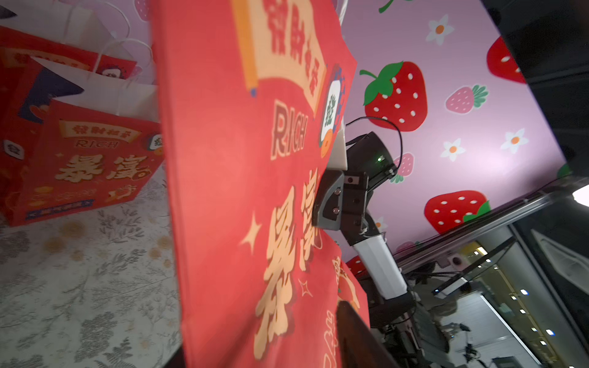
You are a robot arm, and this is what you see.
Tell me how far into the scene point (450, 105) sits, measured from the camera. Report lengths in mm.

554

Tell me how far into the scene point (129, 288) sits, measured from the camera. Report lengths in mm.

434

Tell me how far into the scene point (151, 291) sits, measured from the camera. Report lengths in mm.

461

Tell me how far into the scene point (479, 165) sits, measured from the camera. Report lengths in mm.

577

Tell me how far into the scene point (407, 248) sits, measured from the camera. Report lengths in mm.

695

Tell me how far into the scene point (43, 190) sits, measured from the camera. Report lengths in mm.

341

